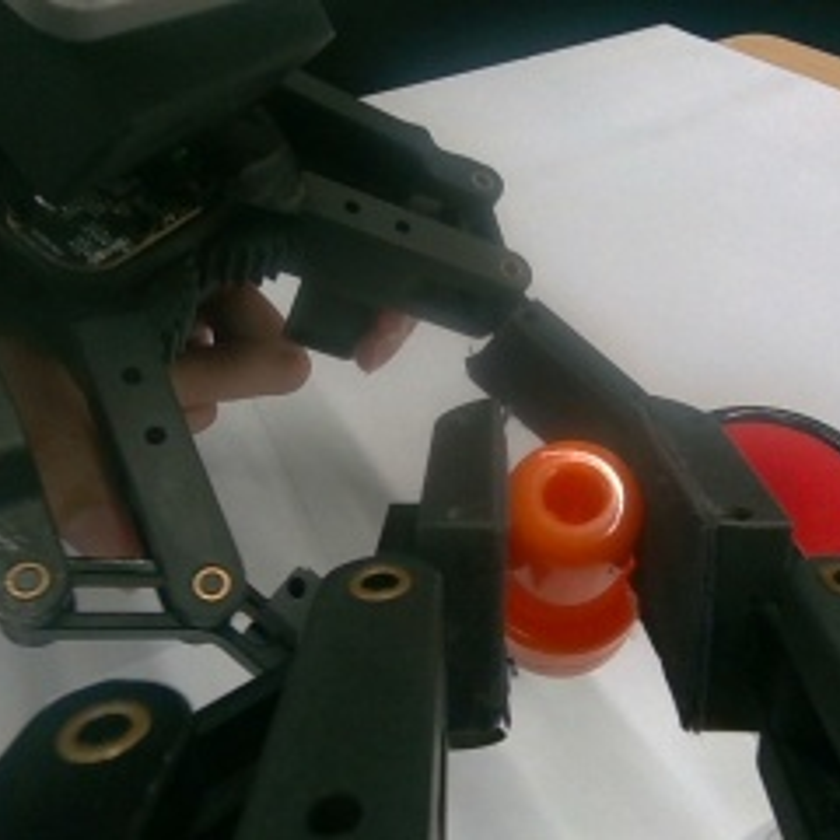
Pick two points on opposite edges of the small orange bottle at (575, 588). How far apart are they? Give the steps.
True size ≈ 3.0 cm
Edge pixels: (575, 442), (575, 673)
Size in pixels = 673 − 442 = 231 px
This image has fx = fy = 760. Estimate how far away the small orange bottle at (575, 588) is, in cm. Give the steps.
Distance from the camera = focal length × true size ÷ size in pixels = 760 × 3.0 ÷ 231 = 9.9 cm
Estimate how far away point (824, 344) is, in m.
0.281
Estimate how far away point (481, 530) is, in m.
0.075
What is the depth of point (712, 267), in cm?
32.3
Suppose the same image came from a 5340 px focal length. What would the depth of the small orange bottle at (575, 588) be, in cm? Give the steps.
Distance from the camera = focal length × true size ÷ size in pixels = 5340 × 3.0 ÷ 231 = 69.4 cm
